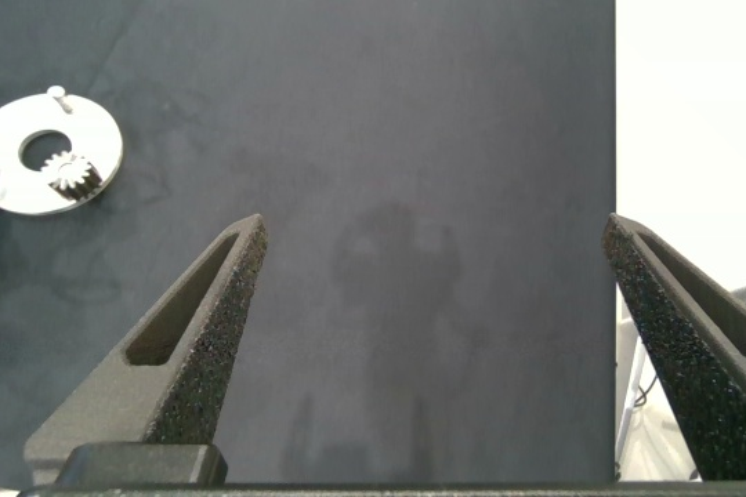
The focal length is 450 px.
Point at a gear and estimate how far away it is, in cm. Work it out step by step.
Location: (69, 170)
Edge pixels: (53, 157), (90, 194)
Span in pixels = √((90 - 53)² + (194 - 157)²) = 52 px
Physical span ≈ 4.8 cm
Distance = focal length · physical span / span in pixels = 450 · 4.8 / 52 = 41.5 cm
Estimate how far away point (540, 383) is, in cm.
44.8
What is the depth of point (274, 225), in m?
0.468
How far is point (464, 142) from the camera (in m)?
0.534
